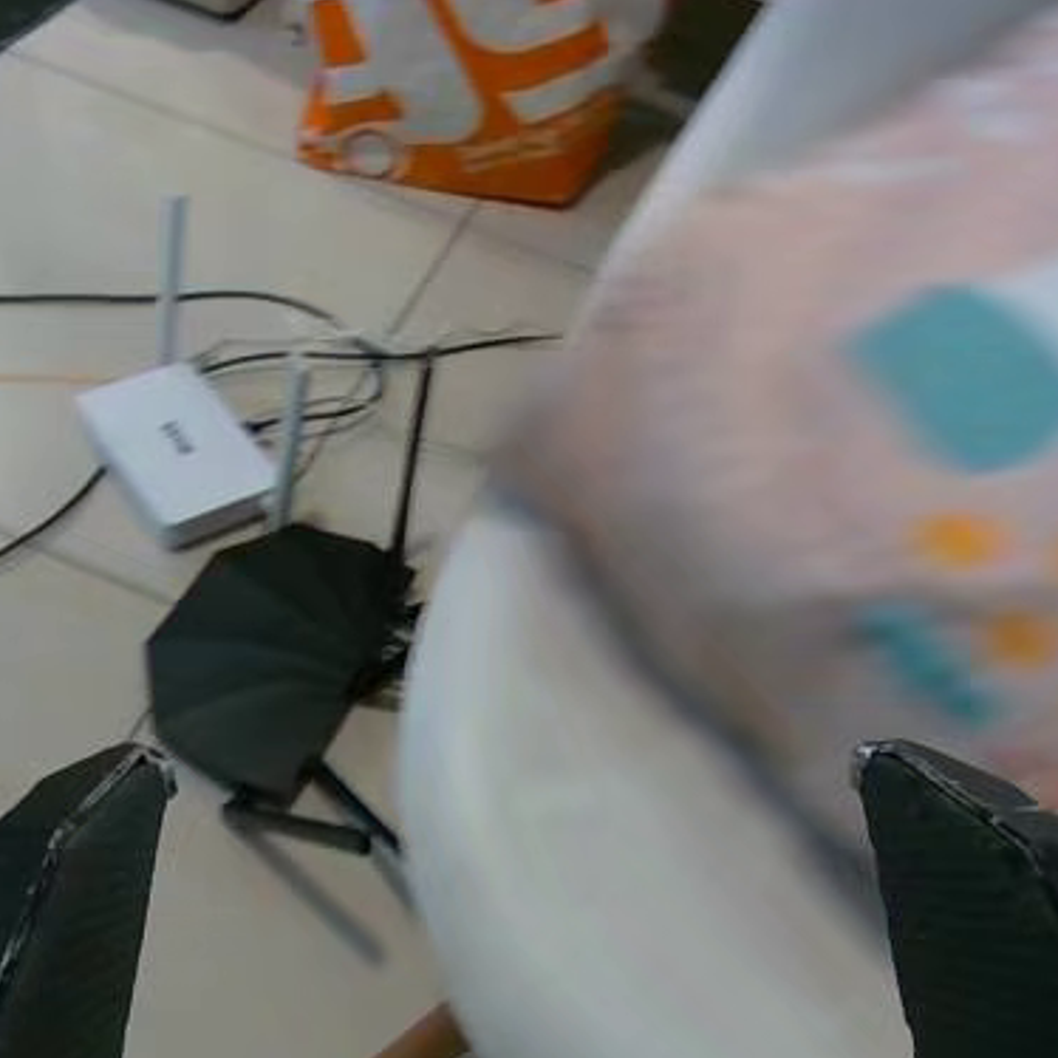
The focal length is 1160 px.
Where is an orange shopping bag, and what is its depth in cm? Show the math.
Location: (456, 89)
Endpoints: (309, 96), (618, 96)
Apparent span = 618 - 309 = 309 px
Actual span ≈ 29.4 cm
Depth = focal length × actual span / apparent span = 1160 × 29.4 / 309 = 110.4 cm
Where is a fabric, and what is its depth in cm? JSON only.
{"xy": [940, 439], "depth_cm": 33.1}
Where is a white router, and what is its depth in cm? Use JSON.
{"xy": [173, 442], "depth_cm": 86.3}
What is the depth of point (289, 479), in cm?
84.7
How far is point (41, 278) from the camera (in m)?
0.981
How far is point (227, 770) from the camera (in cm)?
75.0
